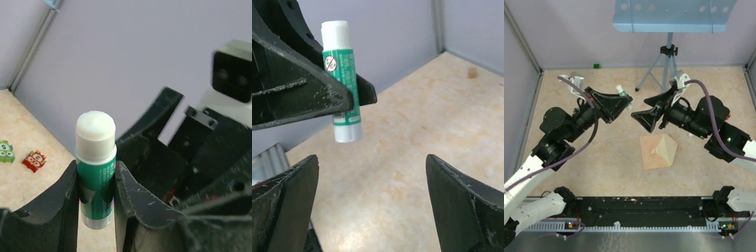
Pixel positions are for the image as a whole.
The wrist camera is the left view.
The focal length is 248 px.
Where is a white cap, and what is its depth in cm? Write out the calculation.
Pixel: (95, 135)
Opposite edges: (95, 111), (95, 164)
Span in pixels = 164 - 111 = 53 px
True span ≈ 2.4 cm
Depth = focal length * true span / span in pixels = 248 * 2.4 / 53 = 11.2 cm
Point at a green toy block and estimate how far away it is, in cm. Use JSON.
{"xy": [3, 151], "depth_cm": 68.1}
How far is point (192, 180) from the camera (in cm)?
22.1
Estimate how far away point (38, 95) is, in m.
0.97
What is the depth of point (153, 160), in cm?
24.4
